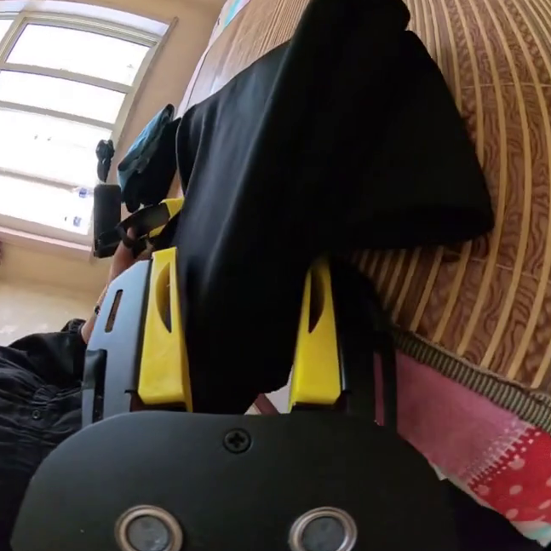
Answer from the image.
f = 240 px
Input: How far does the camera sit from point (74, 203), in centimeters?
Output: 119.4 cm.
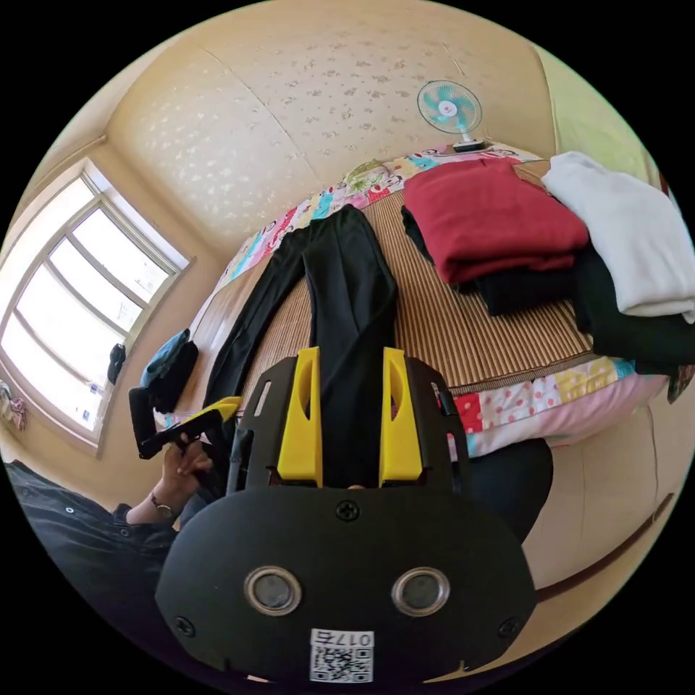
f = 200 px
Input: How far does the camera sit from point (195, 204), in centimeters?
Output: 114.0 cm.
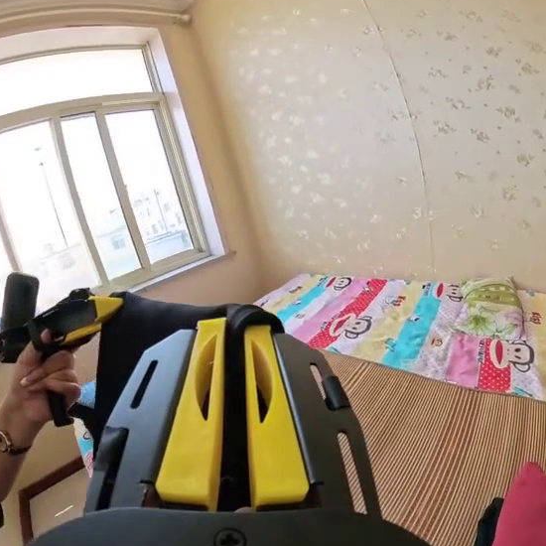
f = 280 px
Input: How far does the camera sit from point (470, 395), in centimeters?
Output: 62.4 cm.
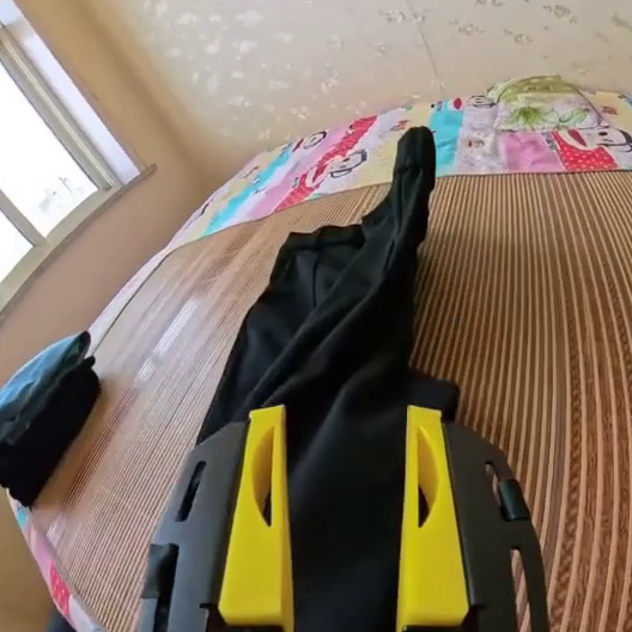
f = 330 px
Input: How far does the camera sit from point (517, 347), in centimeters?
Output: 26.4 cm.
